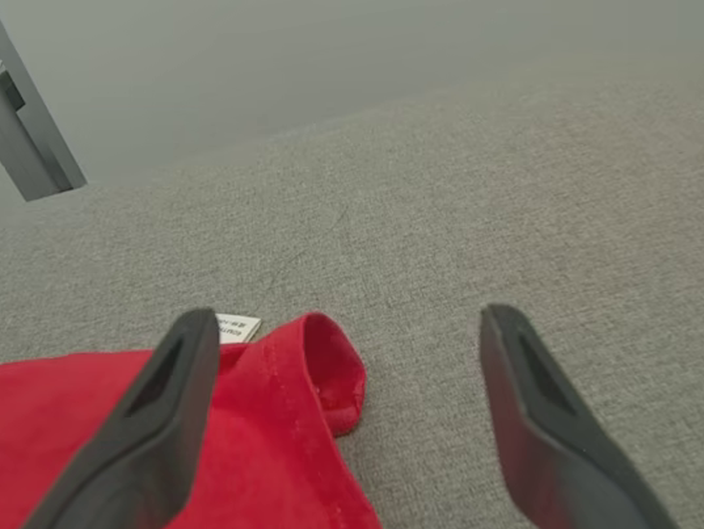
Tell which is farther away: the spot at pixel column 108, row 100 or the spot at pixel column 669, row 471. the spot at pixel column 108, row 100
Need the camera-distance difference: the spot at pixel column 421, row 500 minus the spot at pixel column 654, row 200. -3.4 inches
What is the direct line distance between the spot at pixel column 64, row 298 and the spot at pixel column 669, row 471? 9.4 inches
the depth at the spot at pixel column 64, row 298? 11.0 inches
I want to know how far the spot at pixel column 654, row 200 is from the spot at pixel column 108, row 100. 21.8 inches
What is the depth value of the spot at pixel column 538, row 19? 25.3 inches
